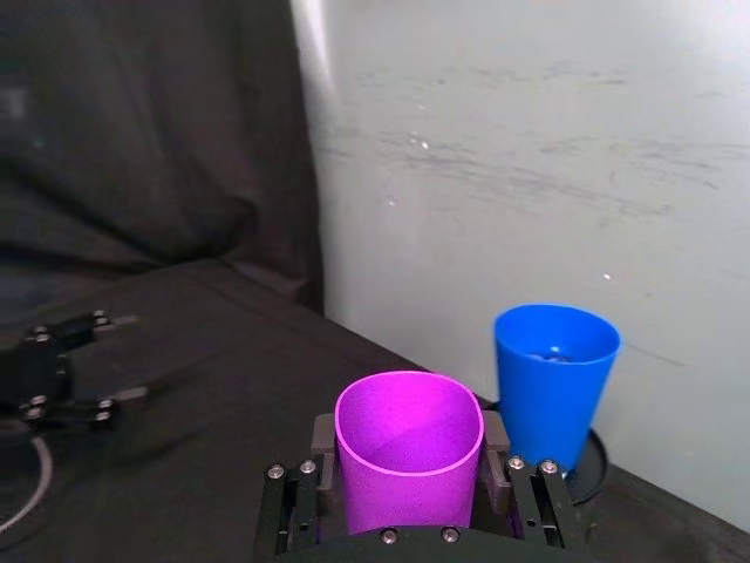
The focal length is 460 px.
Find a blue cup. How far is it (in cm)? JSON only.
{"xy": [556, 348], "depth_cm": 27.3}
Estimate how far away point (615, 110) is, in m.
0.53
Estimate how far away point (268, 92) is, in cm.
73.9
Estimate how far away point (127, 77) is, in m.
0.62
